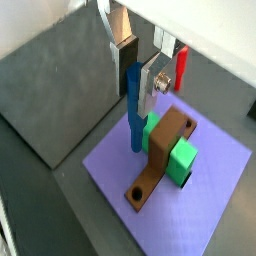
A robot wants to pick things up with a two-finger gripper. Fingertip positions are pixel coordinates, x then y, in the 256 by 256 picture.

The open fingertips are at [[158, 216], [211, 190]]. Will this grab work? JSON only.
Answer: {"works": false, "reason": "misses"}

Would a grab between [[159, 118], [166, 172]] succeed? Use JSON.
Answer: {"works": false, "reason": "blocked"}

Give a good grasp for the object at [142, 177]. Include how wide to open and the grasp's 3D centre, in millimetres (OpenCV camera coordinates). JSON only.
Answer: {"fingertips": [[144, 152], [191, 138]], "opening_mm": 81, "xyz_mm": [71, 20, 256]}

